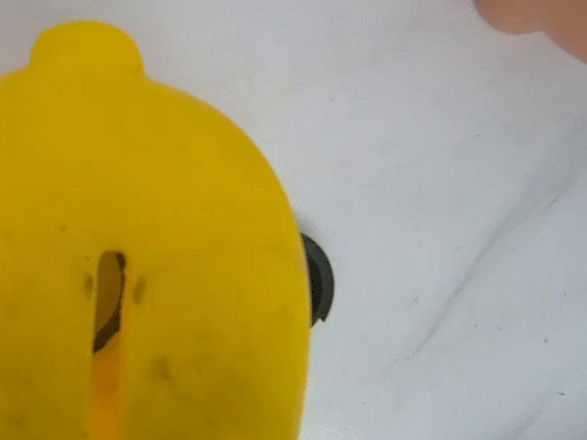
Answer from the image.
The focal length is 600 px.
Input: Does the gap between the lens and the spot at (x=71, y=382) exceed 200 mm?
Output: no
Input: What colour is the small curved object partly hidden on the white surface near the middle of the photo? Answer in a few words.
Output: Black or dark grey
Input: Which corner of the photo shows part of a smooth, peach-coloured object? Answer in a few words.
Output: The top right corner
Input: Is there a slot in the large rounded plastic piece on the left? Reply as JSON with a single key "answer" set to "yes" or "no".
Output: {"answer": "yes"}
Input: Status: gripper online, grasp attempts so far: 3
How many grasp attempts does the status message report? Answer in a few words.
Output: 3 attempts
